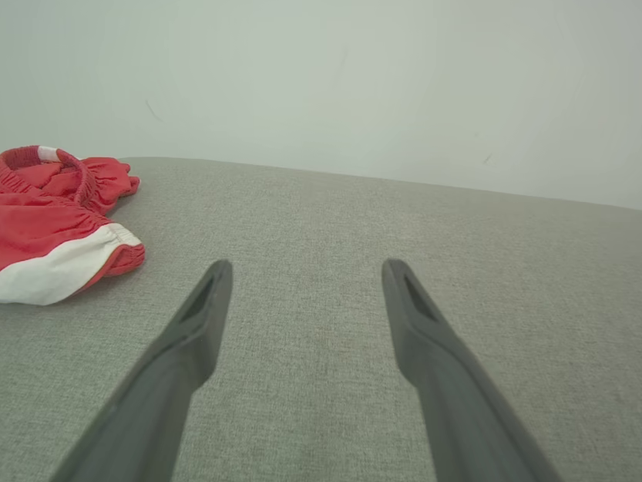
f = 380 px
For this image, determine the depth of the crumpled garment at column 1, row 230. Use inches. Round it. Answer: about 9 inches
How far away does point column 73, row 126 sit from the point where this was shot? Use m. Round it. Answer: about 0.64 metres
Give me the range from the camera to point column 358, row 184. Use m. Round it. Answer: about 0.45 metres
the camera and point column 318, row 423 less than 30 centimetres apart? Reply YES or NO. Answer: YES
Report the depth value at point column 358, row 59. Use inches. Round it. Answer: about 23 inches
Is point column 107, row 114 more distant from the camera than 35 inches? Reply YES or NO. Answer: NO
